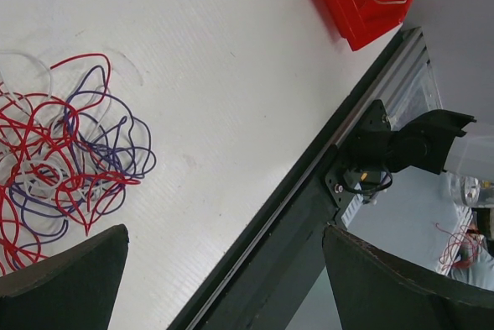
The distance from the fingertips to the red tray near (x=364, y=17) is 45 centimetres.
